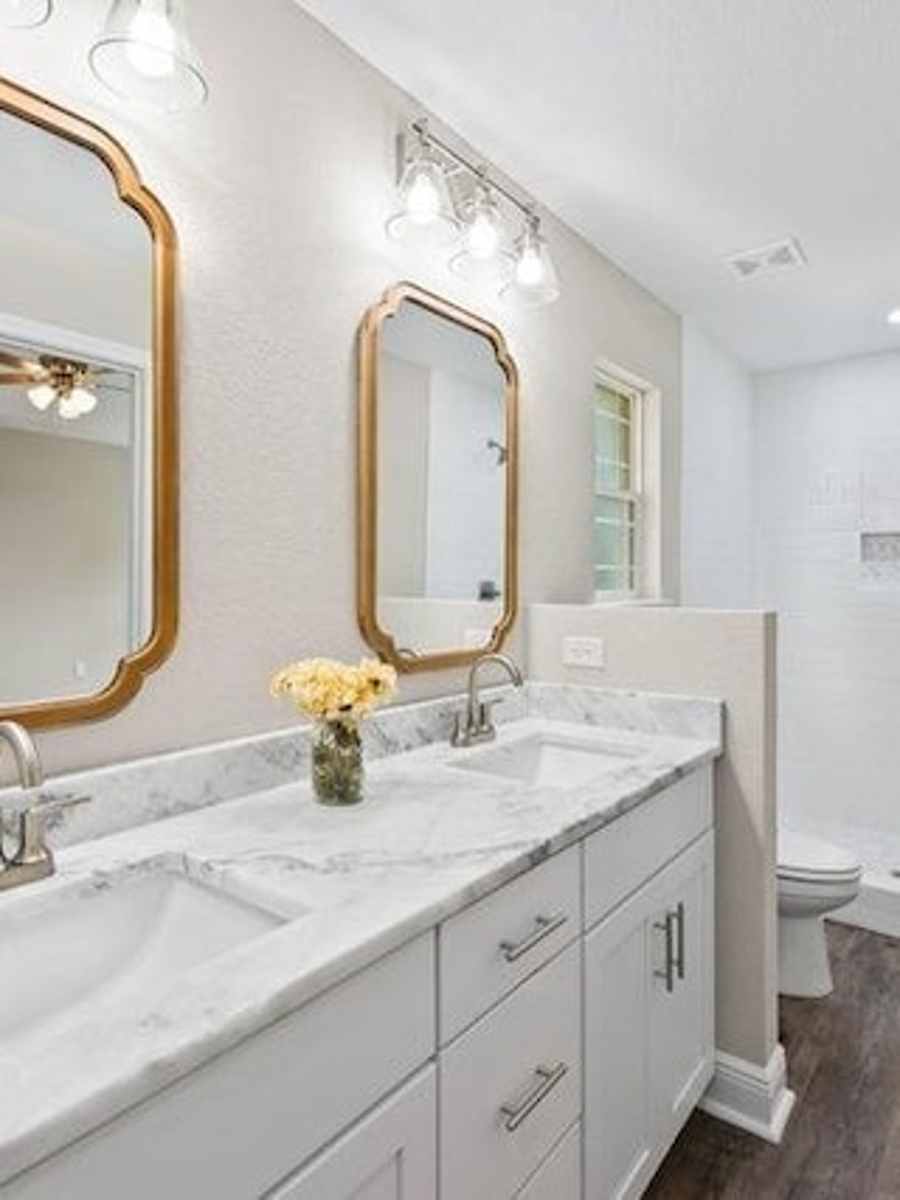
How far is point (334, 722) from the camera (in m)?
1.32
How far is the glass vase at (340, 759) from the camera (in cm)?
132.0
